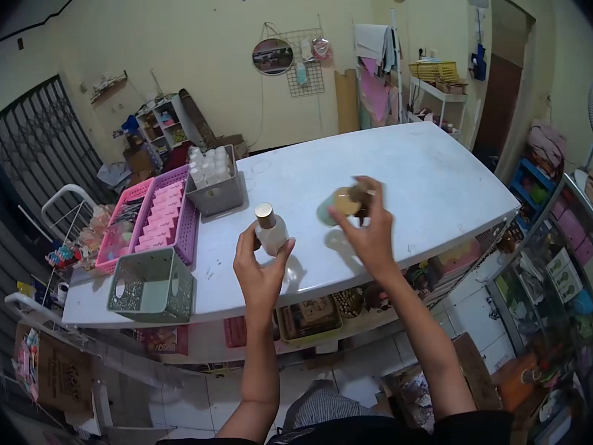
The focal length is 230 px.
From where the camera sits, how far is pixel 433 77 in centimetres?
84.0

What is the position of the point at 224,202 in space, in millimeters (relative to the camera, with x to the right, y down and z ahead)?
(-140, -39, 427)

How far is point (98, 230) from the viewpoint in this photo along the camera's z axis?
41.3 centimetres

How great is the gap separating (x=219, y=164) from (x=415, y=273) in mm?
574

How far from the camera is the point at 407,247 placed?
13.09 inches

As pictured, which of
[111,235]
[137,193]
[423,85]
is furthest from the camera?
[423,85]

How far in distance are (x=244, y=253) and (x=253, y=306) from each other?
66 millimetres

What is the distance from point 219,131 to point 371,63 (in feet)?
5.367

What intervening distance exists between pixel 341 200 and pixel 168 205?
0.340 m

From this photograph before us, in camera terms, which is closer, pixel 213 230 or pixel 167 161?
pixel 213 230

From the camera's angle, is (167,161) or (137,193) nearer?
(137,193)

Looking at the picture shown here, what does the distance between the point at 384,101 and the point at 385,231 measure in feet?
4.898

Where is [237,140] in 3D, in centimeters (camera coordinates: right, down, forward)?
(-58.5, -81.4, 211.1)

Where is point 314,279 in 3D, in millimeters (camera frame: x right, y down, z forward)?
(26, 86, 334)

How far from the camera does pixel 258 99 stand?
1.947 m

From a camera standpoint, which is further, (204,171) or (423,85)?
(423,85)

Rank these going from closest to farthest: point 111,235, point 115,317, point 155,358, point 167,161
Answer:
1. point 115,317
2. point 111,235
3. point 155,358
4. point 167,161

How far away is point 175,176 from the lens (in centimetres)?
49.1

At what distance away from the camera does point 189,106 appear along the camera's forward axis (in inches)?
73.49

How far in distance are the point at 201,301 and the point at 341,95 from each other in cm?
218.5

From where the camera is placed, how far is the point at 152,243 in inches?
13.27

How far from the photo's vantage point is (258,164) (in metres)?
0.543

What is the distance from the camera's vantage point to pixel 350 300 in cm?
58.9
